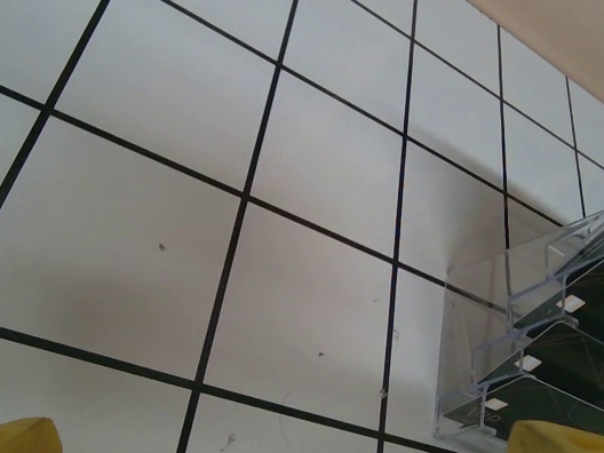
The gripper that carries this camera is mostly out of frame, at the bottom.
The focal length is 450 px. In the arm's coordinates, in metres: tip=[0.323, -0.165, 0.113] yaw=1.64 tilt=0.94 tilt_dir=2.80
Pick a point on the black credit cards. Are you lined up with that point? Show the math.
Black credit cards: pixel (588, 372)
Going straight down, the gripper lands at: (155, 446)
Gap right in the picture ≈ 0.202 m
Gap up in the picture ≈ 0.036 m
Picture right, in the arm's axes = (cos(yaw), sin(yaw)) = (cos(1.64), sin(1.64)) = (-0.069, 0.998)
Picture up, in the arm's axes = (-sin(yaw), cos(yaw)) = (-0.998, -0.069)
Move = gap right × picture right + gap up × picture up = 0.202 × (-0.069, 0.998) + 0.036 × (-0.998, -0.069) = (-0.050, 0.199) m
Target = tip + move = (0.323, -0.165) + (-0.050, 0.199) = (0.273, 0.034) m
Distance to move = √((-0.050)² + 0.199²) = 0.205 m
Lined up (within 0.02 m)? 0.205 ≥ 0.02, so no
